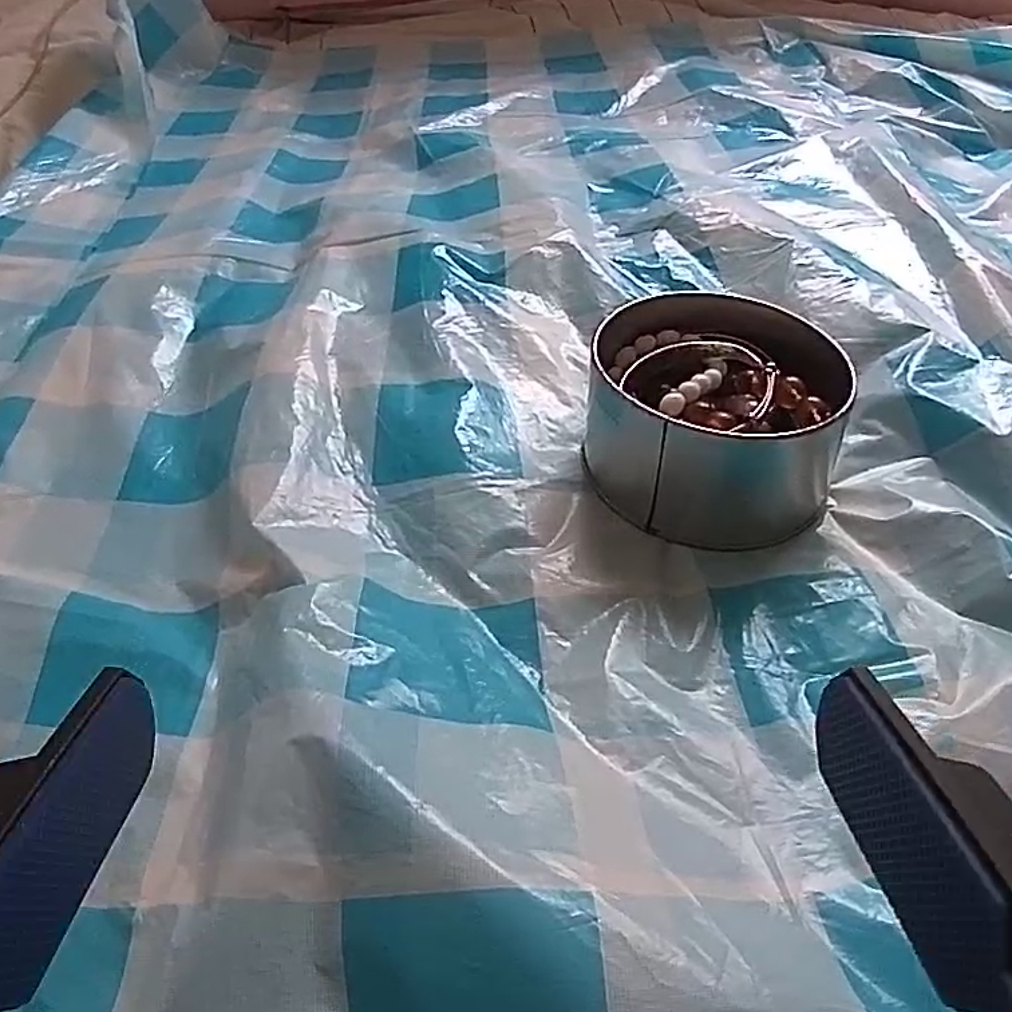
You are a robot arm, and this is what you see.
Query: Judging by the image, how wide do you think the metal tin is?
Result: About 0.088 m.
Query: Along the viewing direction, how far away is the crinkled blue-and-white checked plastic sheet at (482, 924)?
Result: About 0.152 m.
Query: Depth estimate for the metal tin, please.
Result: About 0.268 m.
